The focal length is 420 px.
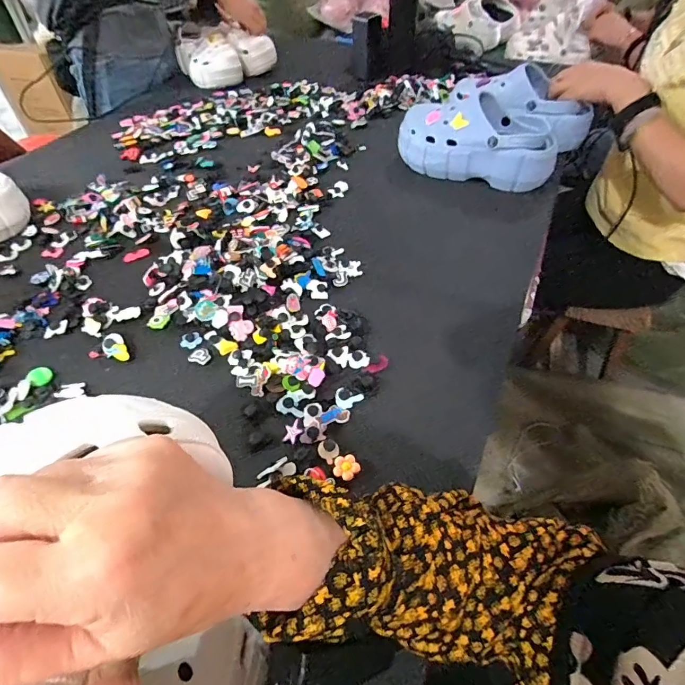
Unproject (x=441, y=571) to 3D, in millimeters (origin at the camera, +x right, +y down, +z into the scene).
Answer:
(58, 135, 248)

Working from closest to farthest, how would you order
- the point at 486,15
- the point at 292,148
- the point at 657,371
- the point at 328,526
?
the point at 328,526, the point at 292,148, the point at 657,371, the point at 486,15

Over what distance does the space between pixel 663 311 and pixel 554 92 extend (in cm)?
73.3

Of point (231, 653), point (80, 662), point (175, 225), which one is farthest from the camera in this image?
point (175, 225)

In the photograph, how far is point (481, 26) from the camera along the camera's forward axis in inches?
62.21

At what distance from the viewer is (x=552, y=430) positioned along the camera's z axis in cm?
99.9

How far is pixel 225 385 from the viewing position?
448 millimetres

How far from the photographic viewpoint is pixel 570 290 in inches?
61.95

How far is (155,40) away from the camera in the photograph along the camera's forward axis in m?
1.042

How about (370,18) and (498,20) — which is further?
(498,20)

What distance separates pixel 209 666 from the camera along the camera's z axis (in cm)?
23.7

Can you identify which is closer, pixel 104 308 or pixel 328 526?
pixel 328 526

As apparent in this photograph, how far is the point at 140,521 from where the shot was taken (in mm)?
150

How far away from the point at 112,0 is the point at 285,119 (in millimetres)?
452

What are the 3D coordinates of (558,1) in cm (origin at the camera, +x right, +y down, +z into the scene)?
(85.7, -135.6, 167.5)

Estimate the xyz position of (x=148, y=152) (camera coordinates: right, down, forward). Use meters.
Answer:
(-0.374, -0.366, 0.813)

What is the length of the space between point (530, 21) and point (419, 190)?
1.507 meters

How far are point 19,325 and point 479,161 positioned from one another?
2.278 ft

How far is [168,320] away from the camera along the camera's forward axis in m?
0.511

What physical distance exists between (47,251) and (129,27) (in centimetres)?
71.1

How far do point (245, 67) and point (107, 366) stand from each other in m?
0.935

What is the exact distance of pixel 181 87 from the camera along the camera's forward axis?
1.146m

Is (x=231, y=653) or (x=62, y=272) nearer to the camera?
(x=231, y=653)
